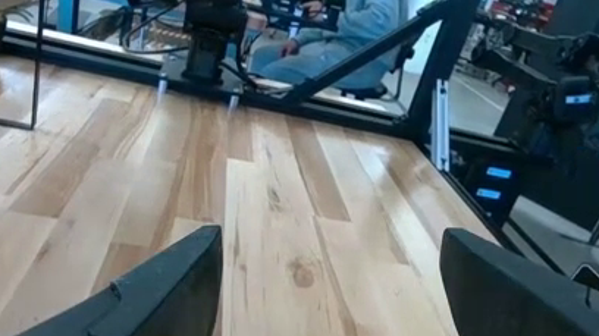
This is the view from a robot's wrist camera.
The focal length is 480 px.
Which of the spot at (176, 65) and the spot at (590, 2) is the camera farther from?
the spot at (590, 2)
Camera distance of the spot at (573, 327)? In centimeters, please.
6.6 cm
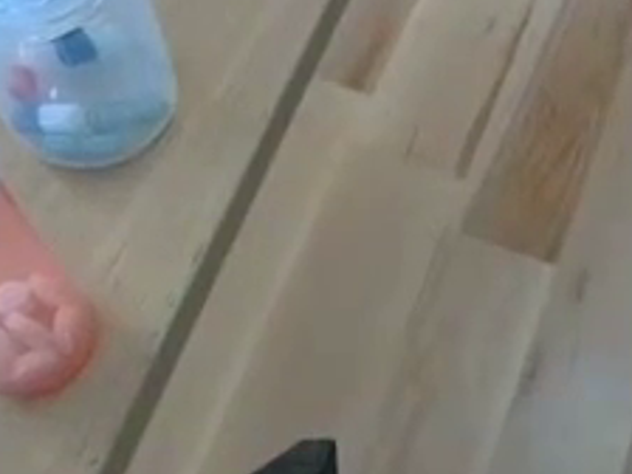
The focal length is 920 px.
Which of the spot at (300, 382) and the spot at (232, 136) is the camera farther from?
the spot at (300, 382)
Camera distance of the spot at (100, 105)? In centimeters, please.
17.7 cm
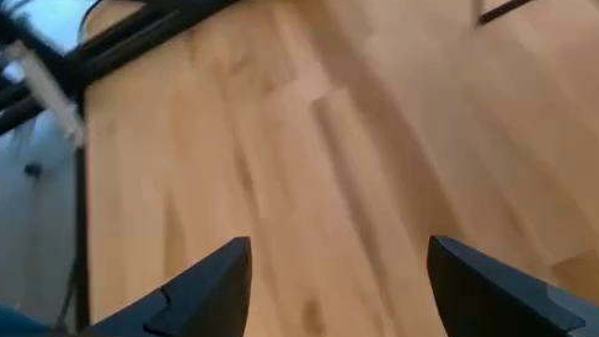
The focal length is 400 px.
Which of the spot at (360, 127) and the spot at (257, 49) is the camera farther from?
the spot at (257, 49)
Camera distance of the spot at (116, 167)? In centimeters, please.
51.7 cm
